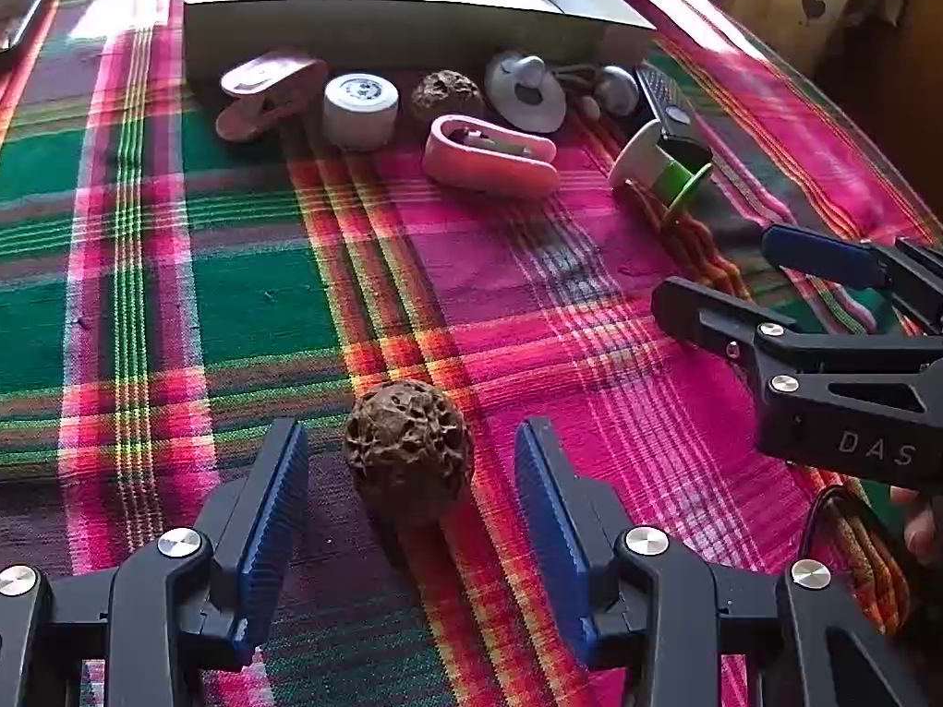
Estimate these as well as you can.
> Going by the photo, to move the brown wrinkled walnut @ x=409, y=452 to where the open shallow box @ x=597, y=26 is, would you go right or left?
Right
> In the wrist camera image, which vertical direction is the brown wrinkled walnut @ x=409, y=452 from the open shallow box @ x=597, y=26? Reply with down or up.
Down
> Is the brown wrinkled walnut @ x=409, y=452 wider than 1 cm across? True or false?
True
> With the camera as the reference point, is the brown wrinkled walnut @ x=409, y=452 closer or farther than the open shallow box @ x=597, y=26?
Closer
